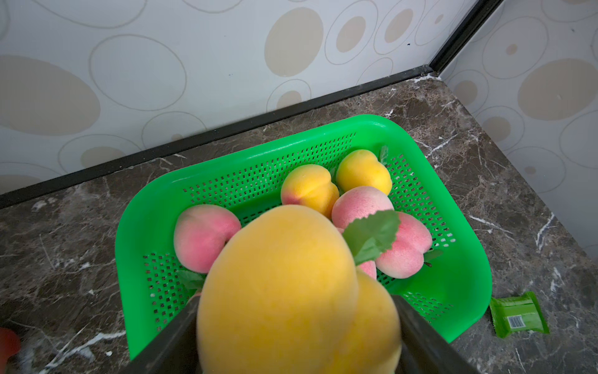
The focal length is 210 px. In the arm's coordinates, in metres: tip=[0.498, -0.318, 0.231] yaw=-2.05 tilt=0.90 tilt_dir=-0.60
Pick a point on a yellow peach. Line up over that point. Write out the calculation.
Yellow peach: at (277, 275)
Going straight down, the gripper lands at: (296, 304)
Gap right in the picture ≈ -0.011 m
Gap up in the picture ≈ 0.010 m
Picture right, in the arm's axes = (cos(yaw), sin(yaw)) = (cos(-2.05), sin(-2.05)) = (-0.461, -0.887)
Picture up, in the arm's axes = (-sin(yaw), cos(yaw)) = (0.887, -0.461)
Move = gap right × picture right + gap up × picture up = -0.011 × (-0.461, -0.887) + 0.010 × (0.887, -0.461) = (0.014, 0.005) m
New position = tip + move = (0.498, -0.318) + (0.014, 0.005) = (0.512, -0.313) m
Distance to move = √(0.014² + 0.005²) = 0.015 m
Lined up before the move (within 0.02 m)? 0.015 < 0.02, so yes
